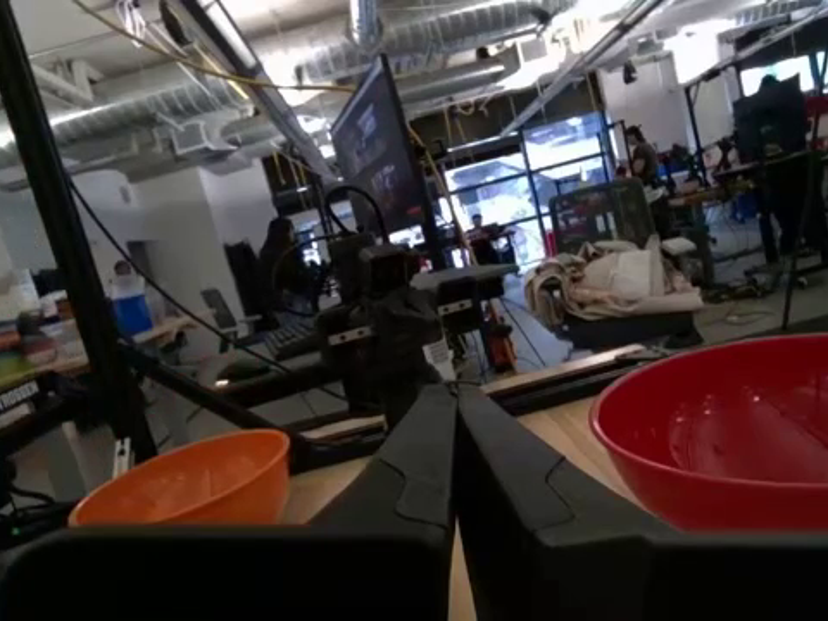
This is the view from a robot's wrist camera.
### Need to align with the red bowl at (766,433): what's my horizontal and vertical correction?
27.6 centimeters right / 18.4 centimeters down

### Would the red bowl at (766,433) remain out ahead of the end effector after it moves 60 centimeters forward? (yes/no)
No

